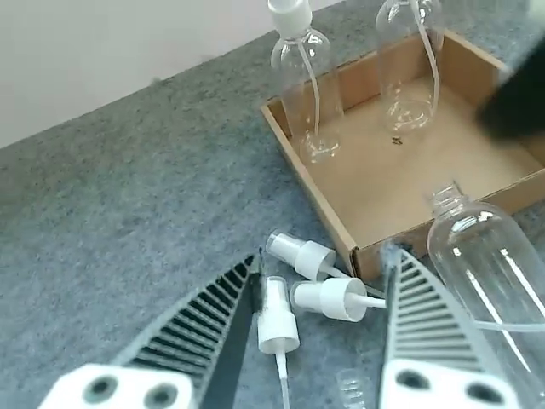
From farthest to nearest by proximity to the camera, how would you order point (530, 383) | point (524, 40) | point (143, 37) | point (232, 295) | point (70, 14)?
point (143, 37), point (70, 14), point (524, 40), point (530, 383), point (232, 295)

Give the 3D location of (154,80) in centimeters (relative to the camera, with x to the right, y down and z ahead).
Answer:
(-13.6, -14.2, 44.7)

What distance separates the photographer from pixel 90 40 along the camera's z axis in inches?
15.75

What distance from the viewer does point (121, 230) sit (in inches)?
12.47

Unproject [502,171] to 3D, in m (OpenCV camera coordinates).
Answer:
(0.150, -0.021, 0.252)

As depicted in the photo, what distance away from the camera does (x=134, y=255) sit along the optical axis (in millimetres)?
296

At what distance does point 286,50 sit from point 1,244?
306 mm

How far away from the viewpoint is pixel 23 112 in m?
0.43

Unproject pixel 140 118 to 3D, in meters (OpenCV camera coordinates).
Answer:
(-0.140, -0.090, 0.409)

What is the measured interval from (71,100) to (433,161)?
0.39m

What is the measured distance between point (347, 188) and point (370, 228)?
3.8cm

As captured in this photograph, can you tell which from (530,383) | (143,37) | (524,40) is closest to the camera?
(530,383)

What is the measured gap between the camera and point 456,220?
185mm

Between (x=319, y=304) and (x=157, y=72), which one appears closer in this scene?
(x=319, y=304)

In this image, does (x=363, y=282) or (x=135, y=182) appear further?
(x=135, y=182)

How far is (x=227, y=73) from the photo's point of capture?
16.47 inches

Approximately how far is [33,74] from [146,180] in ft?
0.63

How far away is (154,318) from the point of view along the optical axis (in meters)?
0.26

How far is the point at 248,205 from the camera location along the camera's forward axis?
295 mm

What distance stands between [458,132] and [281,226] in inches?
5.75

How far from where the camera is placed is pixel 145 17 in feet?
1.31

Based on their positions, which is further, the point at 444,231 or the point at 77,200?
the point at 77,200

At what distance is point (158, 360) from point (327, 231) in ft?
0.58
